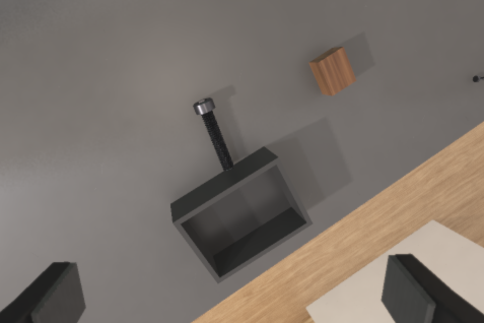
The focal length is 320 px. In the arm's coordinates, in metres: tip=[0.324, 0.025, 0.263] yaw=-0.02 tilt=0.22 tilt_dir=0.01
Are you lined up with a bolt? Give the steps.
Bolt: pixel (214, 131)
Going straight down, the gripper lands at: (183, 145)
Error right in the picture ≈ 0.029 m
Error up in the picture ≈ 0.015 m
Picture right, in the arm's axes = (cos(yaw), sin(yaw)) = (cos(-0.02), sin(-0.02)) = (1.000, -0.020)
Picture up, in the arm's axes = (-sin(yaw), cos(yaw)) = (0.020, 1.000)
Move = error right × picture right + error up × picture up = 0.029 × (1.000, -0.020) + 0.015 × (0.020, 1.000) = (0.029, 0.014) m
Goal = tip + move = (0.324, 0.025) + (0.029, 0.014) = (0.353, 0.039) m
Distance to move = √(0.029² + 0.014²) = 0.032 m
Lined up (within 0.02 m)? 0.032 ≥ 0.02, so no
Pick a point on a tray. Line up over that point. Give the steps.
Tray: pixel (240, 214)
Going straight down, the gripper lands at: (183, 145)
Error right in the picture ≈ 0.056 m
Error up in the picture ≈ -0.078 m
Picture right, in the arm's axes = (cos(yaw), sin(yaw)) = (cos(-0.02), sin(-0.02)) = (1.000, -0.020)
Picture up, in the arm's axes = (-sin(yaw), cos(yaw)) = (0.020, 1.000)
Move = error right × picture right + error up × picture up = 0.056 × (1.000, -0.020) + (-0.078) × (0.020, 1.000) = (0.054, -0.079) m
Goal = tip + move = (0.324, 0.025) + (0.054, -0.079) = (0.378, -0.054) m
Distance to move = √(0.054² + (-0.079)²) = 0.096 m
Lined up before moving (within 0.02 m)? 0.096 ≥ 0.02, so no
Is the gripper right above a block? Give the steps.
Block: pixel (333, 71)
Going straight down, the gripper lands at: (183, 145)
Error right in the picture ≈ 0.140 m
Error up in the picture ≈ 0.064 m
Picture right, in the arm's axes = (cos(yaw), sin(yaw)) = (cos(-0.02), sin(-0.02)) = (1.000, -0.020)
Picture up, in the arm's axes = (-sin(yaw), cos(yaw)) = (0.020, 1.000)
Move = error right × picture right + error up × picture up = 0.140 × (1.000, -0.020) + 0.064 × (0.020, 1.000) = (0.141, 0.061) m
Goal = tip + move = (0.324, 0.025) + (0.141, 0.061) = (0.465, 0.086) m
Distance to move = √(0.141² + 0.061²) = 0.154 m
Lined up (within 0.02 m)? 0.154 ≥ 0.02, so no
